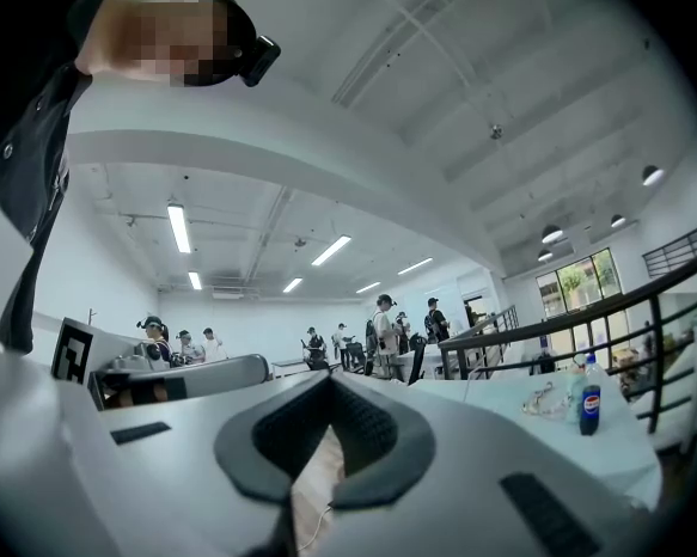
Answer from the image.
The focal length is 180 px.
i need the depth for pixel (383, 140)
No need to be exact. Tell me briefly.
=> Maybe 1.8 meters.
Judging from the image, how far is pixel (446, 384) from pixel (371, 263)? No need to be exact. Tell me briefly.
=> They're about 5.5 meters apart.
So is pixel (227, 329) further from the camera than 3.3 meters, would you say?
=> Yes
Pixel (446, 384) — depth? No need to be exact. Tell me briefly.
=> Estimated at 1.1 meters.
